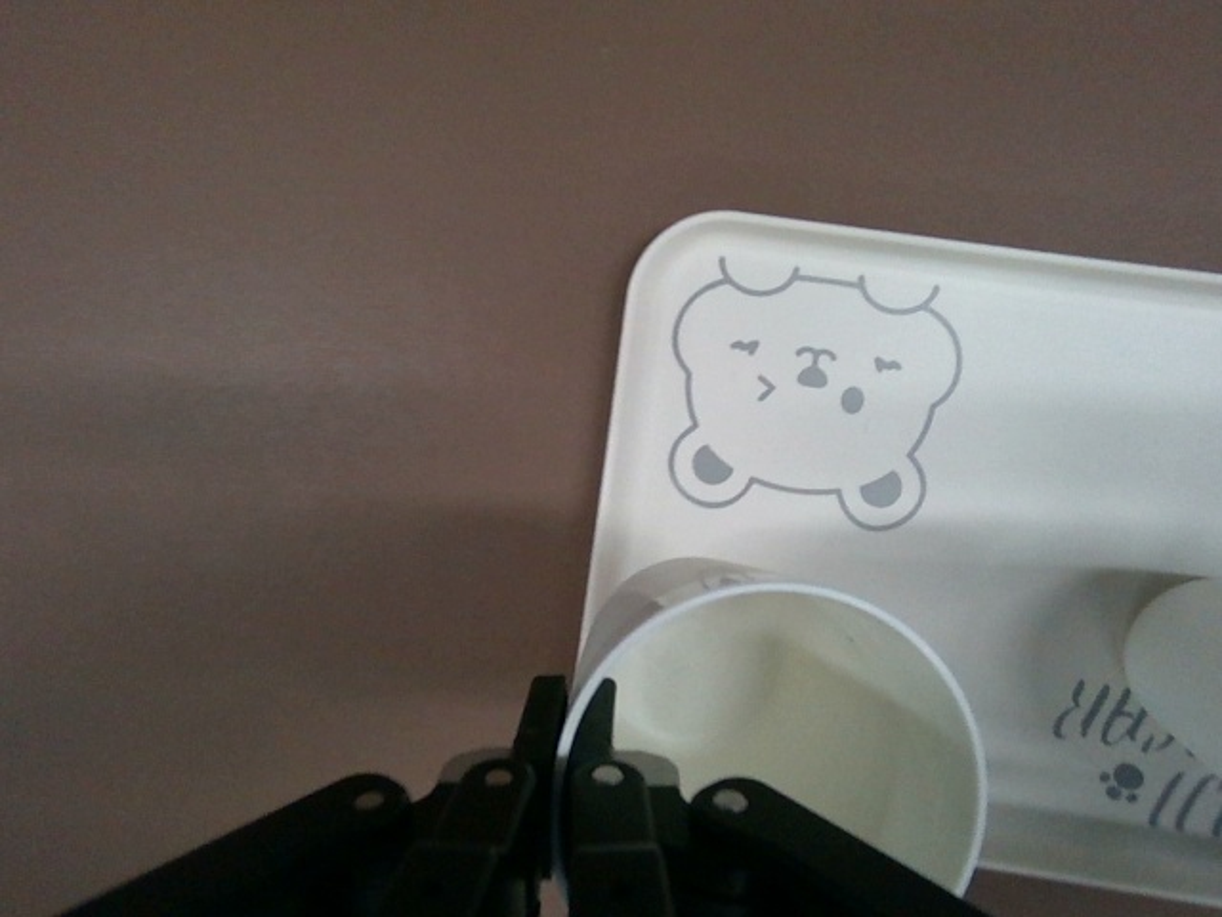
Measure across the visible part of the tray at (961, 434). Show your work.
True size: about 21.1 cm
Edges: (600, 509), (1171, 584)
Size in pixels = sqrt((1171 - 600)^2 + (584 - 509)^2) = 576 px
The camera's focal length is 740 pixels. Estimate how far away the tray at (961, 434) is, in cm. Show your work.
Depth = focal length * true size / size in pixels = 740 * 21.1 / 576 = 27.1 cm
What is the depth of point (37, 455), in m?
0.289
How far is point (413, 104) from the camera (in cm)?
27.0
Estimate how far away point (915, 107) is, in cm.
26.1
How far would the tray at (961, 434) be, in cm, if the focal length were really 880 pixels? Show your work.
Depth = focal length * true size / size in pixels = 880 * 21.1 / 576 = 32.2 cm
